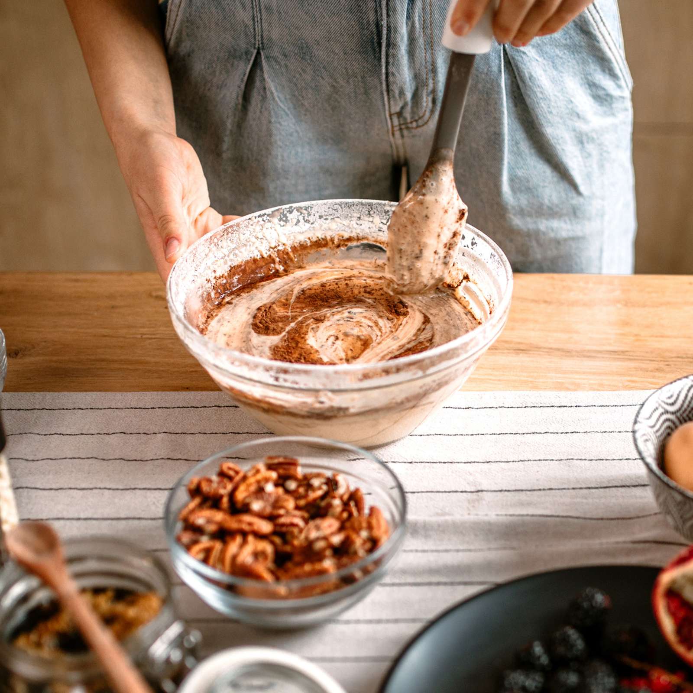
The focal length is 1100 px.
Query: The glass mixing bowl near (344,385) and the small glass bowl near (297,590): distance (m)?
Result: Roughly 0.14 meters.
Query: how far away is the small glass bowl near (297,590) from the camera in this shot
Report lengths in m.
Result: It's roughly 0.61 meters from the lens.
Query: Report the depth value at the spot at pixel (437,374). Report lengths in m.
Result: Looks like 0.71 meters.
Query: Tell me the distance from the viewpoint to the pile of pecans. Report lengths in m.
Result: I'd estimate 0.65 meters.
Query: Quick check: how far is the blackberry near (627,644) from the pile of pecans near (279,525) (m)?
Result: Looks like 0.21 meters.
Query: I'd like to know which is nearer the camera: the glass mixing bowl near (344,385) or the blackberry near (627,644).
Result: Looks like the blackberry.
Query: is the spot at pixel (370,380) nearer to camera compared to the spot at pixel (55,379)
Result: Yep.
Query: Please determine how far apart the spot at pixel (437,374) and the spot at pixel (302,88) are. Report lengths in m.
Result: About 0.41 meters, straight-line.
